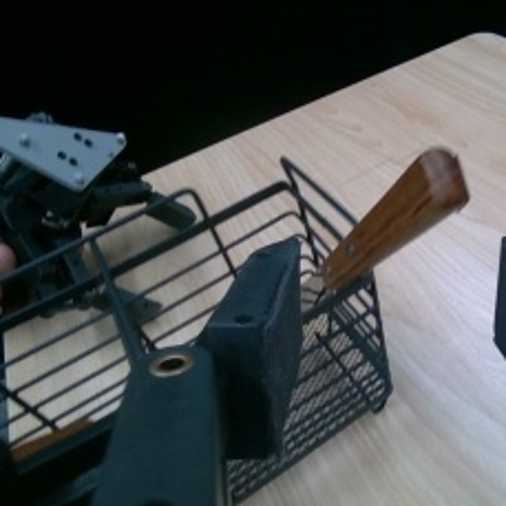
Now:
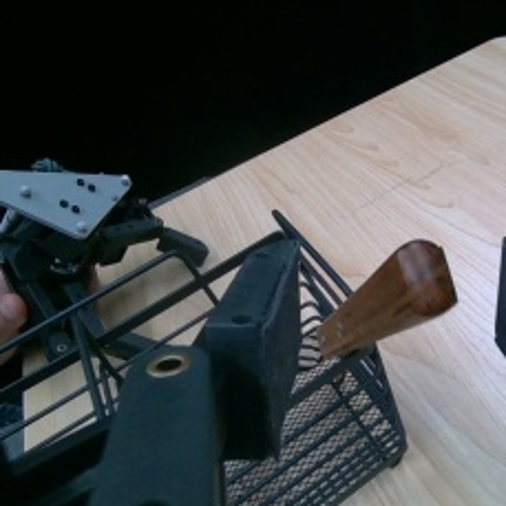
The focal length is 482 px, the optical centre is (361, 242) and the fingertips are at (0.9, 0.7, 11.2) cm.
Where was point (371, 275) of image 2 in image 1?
[389, 189]
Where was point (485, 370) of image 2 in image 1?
[462, 328]
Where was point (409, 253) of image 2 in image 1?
[430, 157]
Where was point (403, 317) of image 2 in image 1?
[423, 212]
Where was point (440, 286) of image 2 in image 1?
[457, 183]
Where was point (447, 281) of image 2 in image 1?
[462, 181]
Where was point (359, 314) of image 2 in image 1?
[373, 229]
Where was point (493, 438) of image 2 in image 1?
[470, 387]
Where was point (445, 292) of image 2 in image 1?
[460, 188]
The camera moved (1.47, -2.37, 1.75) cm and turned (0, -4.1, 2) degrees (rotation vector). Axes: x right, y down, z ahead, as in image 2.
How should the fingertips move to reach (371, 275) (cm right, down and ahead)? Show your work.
Same point in image 1: (389, 189)
Lens distortion: small
With the camera's turn undone = (389, 189) rotated by (0, 4.1, -2) degrees = (422, 187)
Shift in y = 187 − 275 = -88 px
Pixels from centre = 187 − 242 = -55 px
Depth = (focal length × move down − pixels from centre × move ahead) ÷ shift = (482 × (-2.37) − (-55) × 1.75) ÷ (-88) = (-1142.34 − (-96.25)) ÷ (-88) = -1046.09 ÷ (-88) = 11.9 cm
Right of the camera = (x − centre x) × depth ÷ focal length = (371 − 361) × 11.9 ÷ 482 = 0.2 cm
Down from the camera = (y − centre y) × depth ÷ focal length = (275 − 242) × 11.9 ÷ 482 = 0.8 cm
Offset = (right, down, depth) − fingertips = (0.2, 0.8, 11.9) − (0.9, 0.7, 11.2) = (-0.7, 0.1, 0.7) cm
Between the fingers? yes
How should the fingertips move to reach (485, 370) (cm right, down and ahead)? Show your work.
Same point in image 1: (462, 328)
Lens distortion: small
With the camera's turn undone = (462, 328) rotated by (0, 4.1, -2) degrees = (502, 325)
Shift in y = 325 − 370 = -45 px
Pixels from centre = 325 − 242 = 83 px
Depth = (focal length × move down − pixels from centre × move ahead) ÷ shift = (482 × (-2.37) − 83 × 1.75) ÷ (-45) = (-1142.34 − 145.25) ÷ (-45) = -1287.59 ÷ (-45) = 28.6 cm
Right of the camera = (x − centre x) × depth ÷ focal length = (485 − 361) × 28.6 ÷ 482 = 7.4 cm
Down from the camera = (y − centre y) × depth ÷ focal length = (370 − 242) × 28.6 ÷ 482 = 7.6 cm
Offset = (right, down, depth) − fingertips = (7.4, 7.6, 28.6) − (0.9, 0.7, 11.2) = (6.5, 6.9, 17.4) cm
Between the fingers? no
